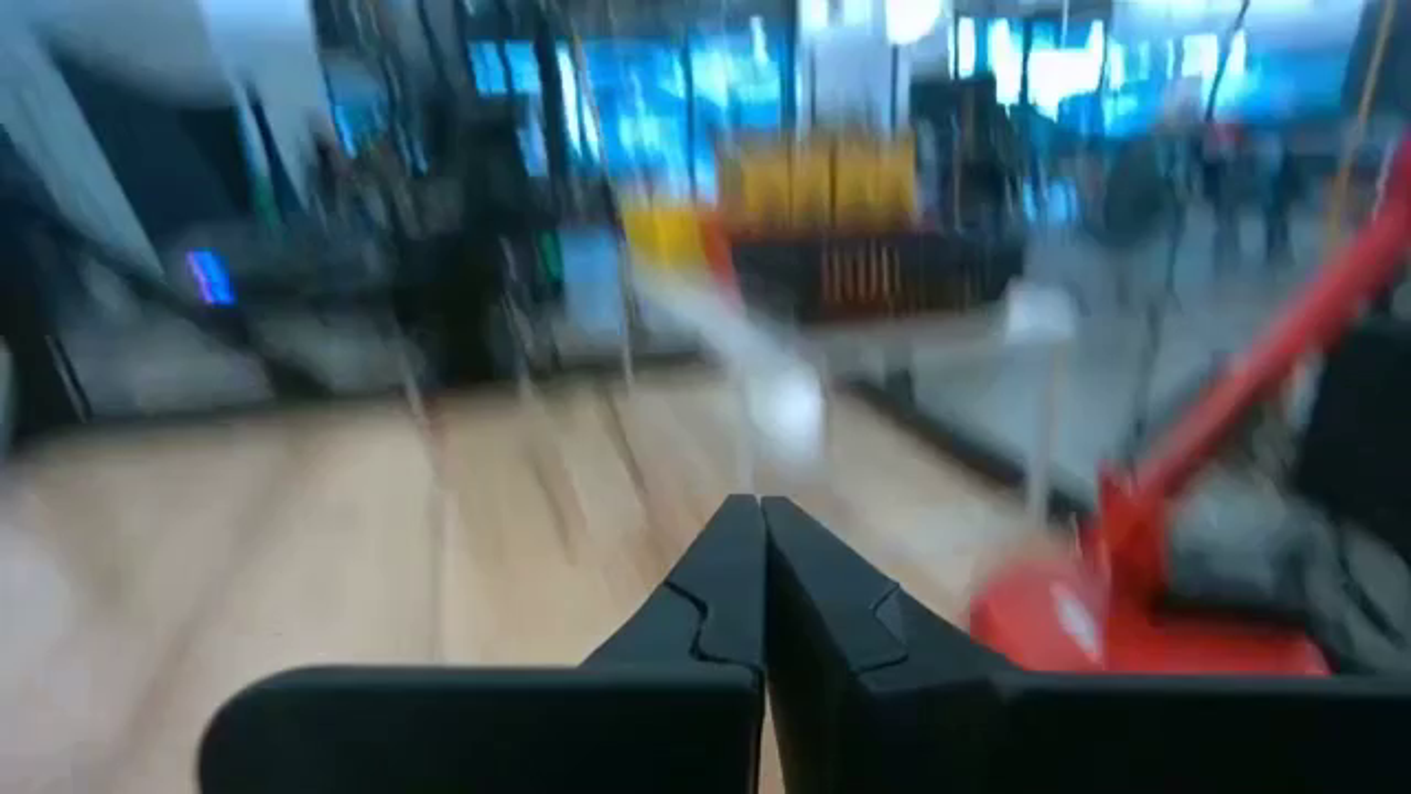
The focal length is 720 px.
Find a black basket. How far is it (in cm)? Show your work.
Position in the image: (898, 274)
Edge pixels: (740, 283), (1022, 270)
Apparent span = √((1022 - 740)² + (283 - 270)²) = 282 px
Real span ≈ 15.6 cm
Depth = focal length · real span / apparent span = 720 · 15.6 / 282 = 39.8 cm
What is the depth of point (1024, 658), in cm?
30.9
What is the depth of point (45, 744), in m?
0.309
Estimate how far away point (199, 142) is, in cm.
69.3
